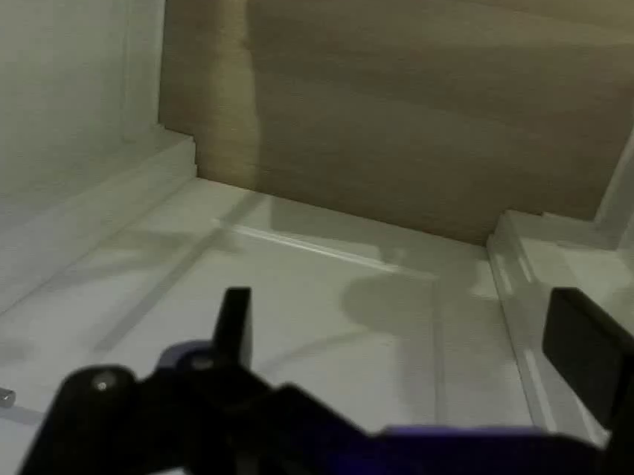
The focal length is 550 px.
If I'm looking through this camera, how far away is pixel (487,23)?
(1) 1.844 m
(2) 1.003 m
2
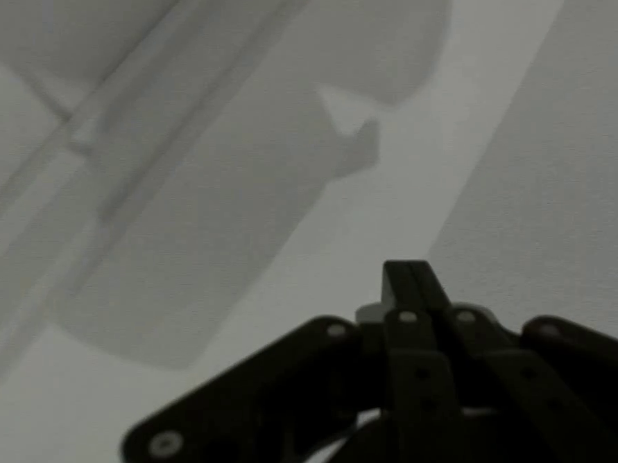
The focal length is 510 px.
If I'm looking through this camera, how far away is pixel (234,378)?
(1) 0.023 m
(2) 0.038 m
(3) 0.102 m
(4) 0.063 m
3
